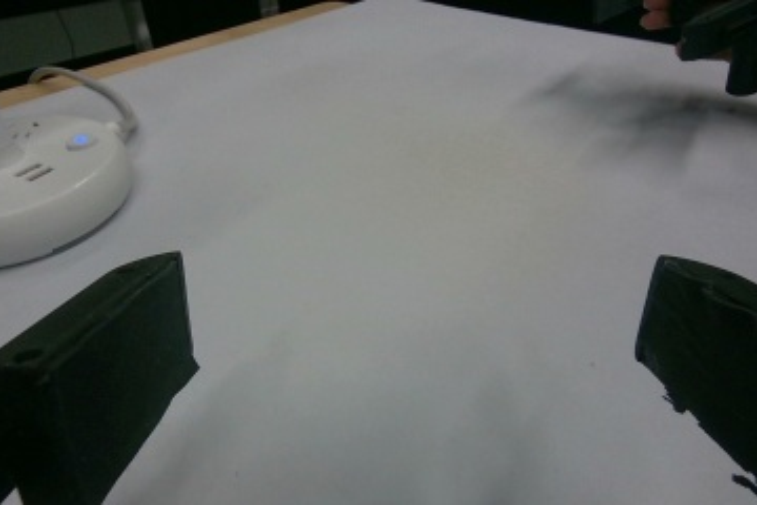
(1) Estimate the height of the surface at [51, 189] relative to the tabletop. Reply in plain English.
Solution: Measured up from the tabletop, the surface at [51, 189] is at 1.2 in.
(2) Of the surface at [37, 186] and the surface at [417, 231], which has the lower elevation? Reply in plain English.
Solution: Of the surface at [37, 186] and the surface at [417, 231], the surface at [417, 231] is lower.
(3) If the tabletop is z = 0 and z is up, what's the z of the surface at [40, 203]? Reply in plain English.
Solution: Measured up from the tabletop, the surface at [40, 203] is at 1.1 in.
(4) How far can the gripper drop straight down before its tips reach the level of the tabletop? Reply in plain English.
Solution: The fingertips are 2.9 in off the tabletop.
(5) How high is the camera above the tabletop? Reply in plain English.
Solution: The camera is 6.1 in above the tabletop.
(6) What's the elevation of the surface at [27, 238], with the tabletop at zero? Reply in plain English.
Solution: Measured up from the tabletop, the surface at [27, 238] is at 0.7 in.
